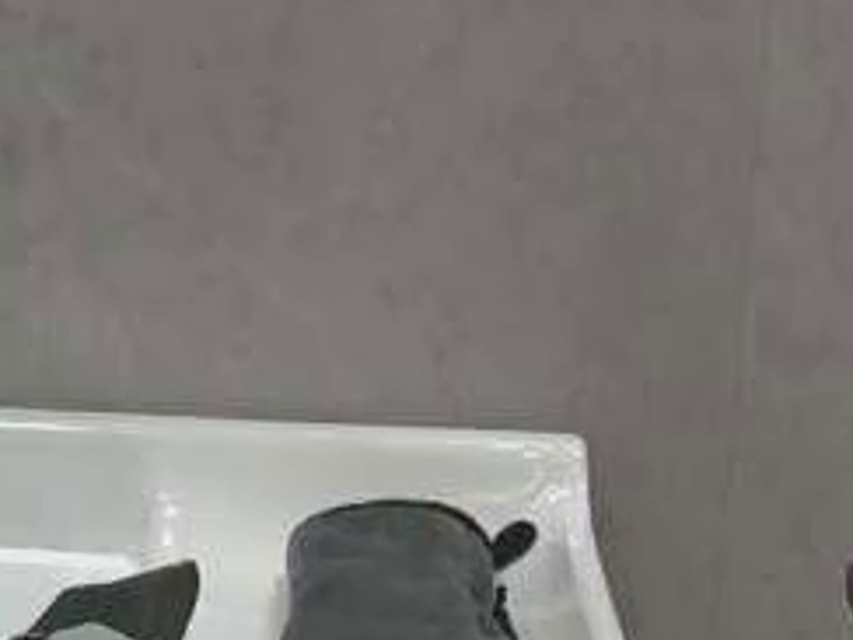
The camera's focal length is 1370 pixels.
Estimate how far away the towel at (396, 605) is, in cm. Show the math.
Actual span: about 9.4 cm
Edges: (283, 602), (506, 608)
Span in the image = sqrt((506 - 283)^2 + (608 - 602)^2) = 223 px
Distance = focal length * actual span / span in the image = 1370 * 9.4 / 223 = 57.7 cm
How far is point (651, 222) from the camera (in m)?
0.716
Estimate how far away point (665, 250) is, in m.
0.719
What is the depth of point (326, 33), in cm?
69.2
